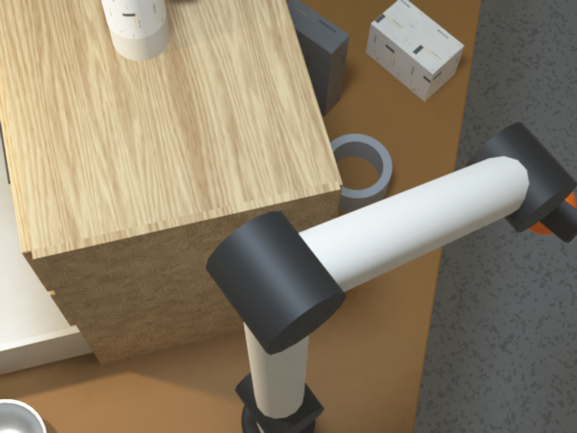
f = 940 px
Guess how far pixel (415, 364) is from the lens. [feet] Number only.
4.1
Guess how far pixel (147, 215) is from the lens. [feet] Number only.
3.0
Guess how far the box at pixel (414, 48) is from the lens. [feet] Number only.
4.5
